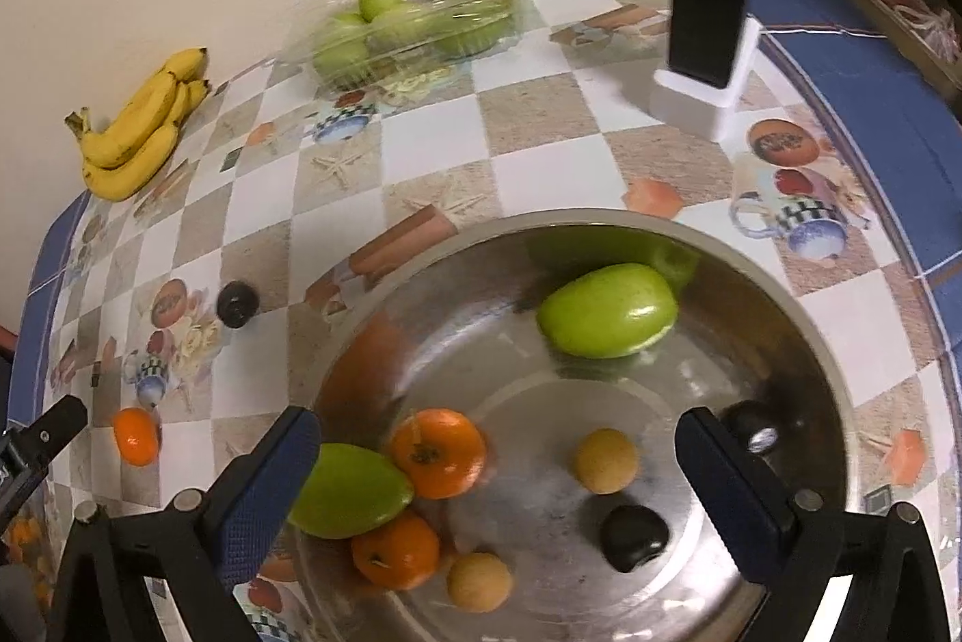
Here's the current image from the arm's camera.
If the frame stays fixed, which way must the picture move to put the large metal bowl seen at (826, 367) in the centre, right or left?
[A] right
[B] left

B

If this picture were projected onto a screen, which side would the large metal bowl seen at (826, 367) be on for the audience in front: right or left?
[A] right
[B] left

A

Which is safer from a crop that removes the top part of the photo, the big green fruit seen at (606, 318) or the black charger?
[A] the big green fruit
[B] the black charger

A

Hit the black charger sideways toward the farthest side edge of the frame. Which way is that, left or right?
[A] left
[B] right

A

